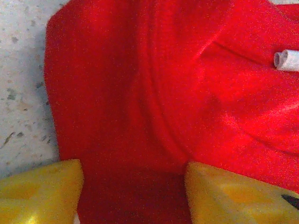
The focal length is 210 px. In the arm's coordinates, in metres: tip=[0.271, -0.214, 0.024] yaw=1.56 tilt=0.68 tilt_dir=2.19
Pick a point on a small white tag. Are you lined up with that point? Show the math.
Small white tag: at (288, 59)
Where the gripper would land if lowered vertically: (131, 172)
Error right in the image ≈ 0.113 m
Error up in the image ≈ 0.055 m
Image right, in the arm's axes = (cos(yaw), sin(yaw)) = (cos(1.56), sin(1.56)) = (0.011, 1.000)
Image up, in the arm's axes = (-sin(yaw), cos(yaw)) = (-1.000, 0.011)
Move = error right × image right + error up × image up = 0.113 × (0.011, 1.000) + 0.055 × (-1.000, 0.011) = (-0.054, 0.114) m
New position = tip + move = (0.271, -0.214) + (-0.054, 0.114) = (0.217, -0.100) m
Length of the move = √((-0.054)² + 0.114²) = 0.126 m
Lined up (within 0.02 m)? 0.126 ≥ 0.02, so no
